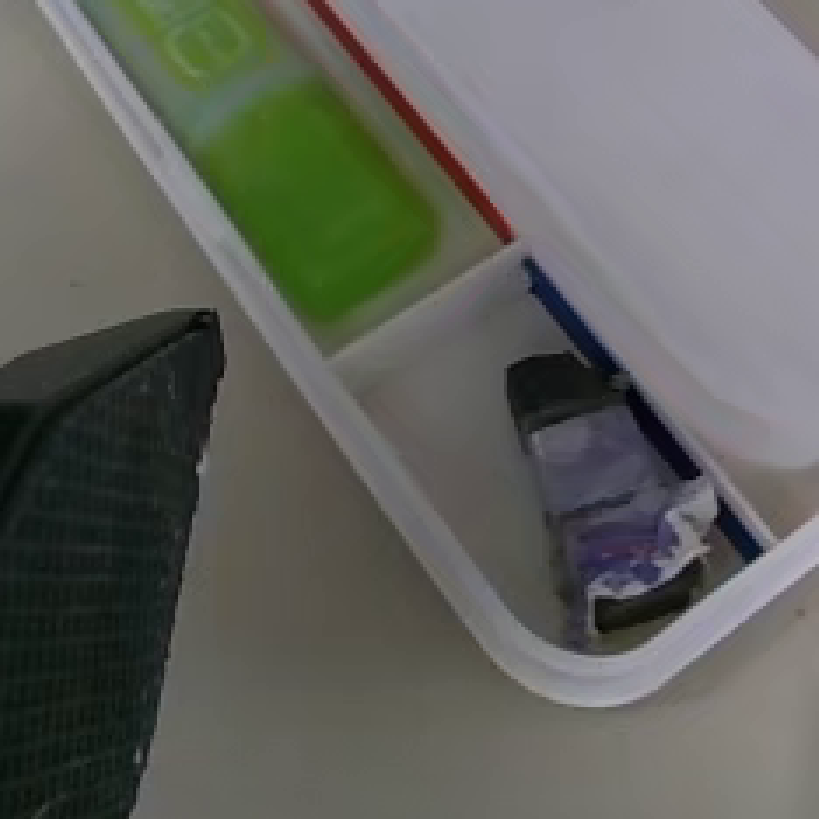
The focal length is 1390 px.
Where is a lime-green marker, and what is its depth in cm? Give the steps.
Location: (309, 187)
Edge pixels: (156, 112), (268, 23)
Size in pixels = √((268 − 156)² + (112 − 23)²) = 143 px
Physical size ≈ 2.5 cm
Depth = focal length × physical size / size in pixels = 1390 × 2.5 / 143 = 24.3 cm
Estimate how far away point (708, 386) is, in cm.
16.2
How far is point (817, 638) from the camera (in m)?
0.198
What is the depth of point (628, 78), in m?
0.184
